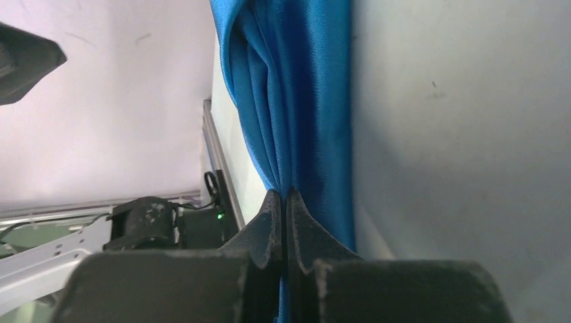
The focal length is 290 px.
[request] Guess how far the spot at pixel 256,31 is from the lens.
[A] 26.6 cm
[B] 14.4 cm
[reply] B
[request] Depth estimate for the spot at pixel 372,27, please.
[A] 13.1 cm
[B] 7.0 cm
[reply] A
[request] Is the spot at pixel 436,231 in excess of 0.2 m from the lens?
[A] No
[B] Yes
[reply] A
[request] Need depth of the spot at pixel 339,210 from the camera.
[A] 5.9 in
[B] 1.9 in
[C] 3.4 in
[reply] A
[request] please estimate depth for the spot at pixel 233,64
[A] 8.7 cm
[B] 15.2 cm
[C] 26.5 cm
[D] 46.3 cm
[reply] B
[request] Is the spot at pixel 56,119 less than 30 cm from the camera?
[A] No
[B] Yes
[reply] A
